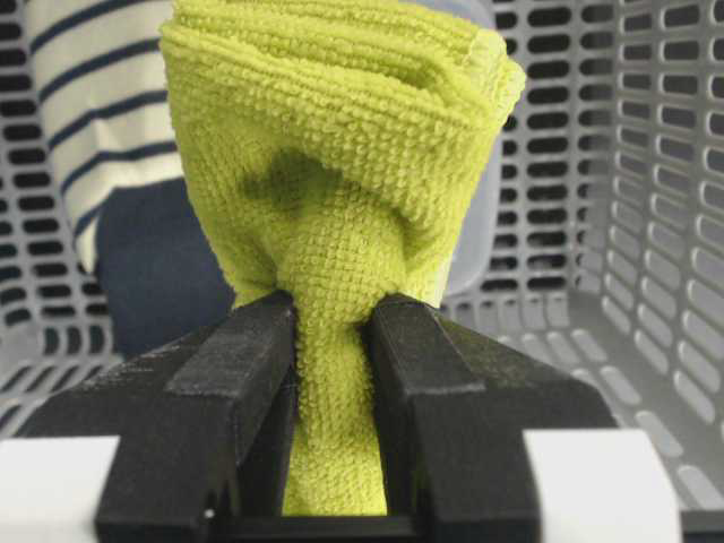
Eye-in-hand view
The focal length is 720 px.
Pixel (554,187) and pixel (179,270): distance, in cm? It's about 23 cm.
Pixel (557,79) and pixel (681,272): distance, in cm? It's about 14 cm.
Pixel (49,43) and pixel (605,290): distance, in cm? It's about 32 cm.
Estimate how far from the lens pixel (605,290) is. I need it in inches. It's roughly 16 in from the lens.
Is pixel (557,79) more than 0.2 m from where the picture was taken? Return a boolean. True
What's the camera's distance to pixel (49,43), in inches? It's 11 in away.
